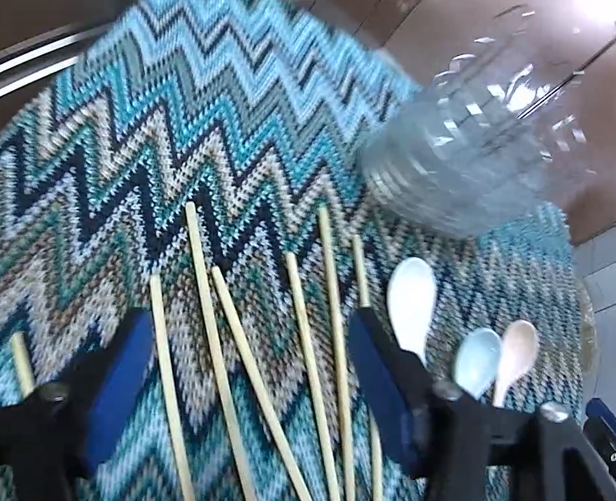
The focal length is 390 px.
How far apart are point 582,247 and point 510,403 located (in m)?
1.027

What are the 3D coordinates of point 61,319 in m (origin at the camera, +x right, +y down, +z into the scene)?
(-0.118, 0.037, 0.161)

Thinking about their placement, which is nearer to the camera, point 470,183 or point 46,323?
point 46,323

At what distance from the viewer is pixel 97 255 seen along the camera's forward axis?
18.1 cm

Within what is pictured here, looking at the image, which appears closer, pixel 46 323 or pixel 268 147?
pixel 46 323

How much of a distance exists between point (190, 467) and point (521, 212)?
11.34 inches

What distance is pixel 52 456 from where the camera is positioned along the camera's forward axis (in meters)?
0.052

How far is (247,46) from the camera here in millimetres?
290

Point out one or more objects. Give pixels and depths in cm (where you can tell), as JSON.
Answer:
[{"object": "clear holder", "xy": [455, 165]}, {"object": "zigzag cloth", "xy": [207, 88], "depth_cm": 25.5}, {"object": "chopsticks", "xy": [225, 395], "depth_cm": 19.0}]

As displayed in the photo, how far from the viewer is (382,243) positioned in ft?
0.931

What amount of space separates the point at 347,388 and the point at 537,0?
1.059 meters

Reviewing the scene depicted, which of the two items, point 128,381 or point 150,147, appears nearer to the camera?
point 128,381

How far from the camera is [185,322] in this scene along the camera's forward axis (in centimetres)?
19.5

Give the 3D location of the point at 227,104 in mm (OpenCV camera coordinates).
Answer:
(-55, -103, 257)

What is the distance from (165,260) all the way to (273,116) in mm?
139

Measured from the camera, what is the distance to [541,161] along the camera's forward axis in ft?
0.800

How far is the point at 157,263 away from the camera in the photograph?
0.197 m

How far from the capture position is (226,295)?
0.209 metres
